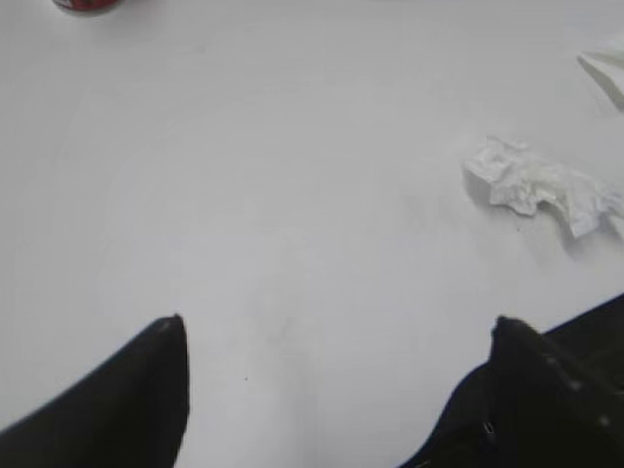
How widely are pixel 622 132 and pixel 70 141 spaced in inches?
13.76

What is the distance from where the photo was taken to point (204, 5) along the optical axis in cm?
41.4

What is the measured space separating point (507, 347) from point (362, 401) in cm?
22.2

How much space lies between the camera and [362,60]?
0.394 m

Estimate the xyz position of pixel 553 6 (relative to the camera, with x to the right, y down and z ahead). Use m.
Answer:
(0.168, -0.159, 0.405)

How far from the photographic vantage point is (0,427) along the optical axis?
0.320m

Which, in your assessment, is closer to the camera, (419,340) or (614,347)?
(419,340)

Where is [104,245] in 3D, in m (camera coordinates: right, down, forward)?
(-0.122, 0.006, 0.354)

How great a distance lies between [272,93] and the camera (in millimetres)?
388

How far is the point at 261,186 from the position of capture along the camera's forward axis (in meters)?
0.364

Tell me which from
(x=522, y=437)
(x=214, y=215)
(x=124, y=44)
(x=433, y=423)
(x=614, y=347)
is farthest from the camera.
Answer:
(x=614, y=347)

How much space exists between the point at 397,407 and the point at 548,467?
0.231 meters

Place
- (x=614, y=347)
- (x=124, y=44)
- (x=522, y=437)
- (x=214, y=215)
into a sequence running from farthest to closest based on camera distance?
(x=614, y=347)
(x=124, y=44)
(x=214, y=215)
(x=522, y=437)

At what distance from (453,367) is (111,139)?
9.81 inches

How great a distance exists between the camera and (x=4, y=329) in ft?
1.109

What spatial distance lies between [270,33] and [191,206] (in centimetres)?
13.7

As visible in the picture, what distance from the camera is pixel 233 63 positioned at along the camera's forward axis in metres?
0.397

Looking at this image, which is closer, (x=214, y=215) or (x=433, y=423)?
(x=433, y=423)

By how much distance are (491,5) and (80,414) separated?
1.324 ft

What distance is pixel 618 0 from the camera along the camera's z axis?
1.329 ft

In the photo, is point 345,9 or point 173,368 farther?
point 345,9

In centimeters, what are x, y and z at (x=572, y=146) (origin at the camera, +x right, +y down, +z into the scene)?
(16.4, -5.5, 36.8)

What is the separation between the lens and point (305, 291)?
341mm
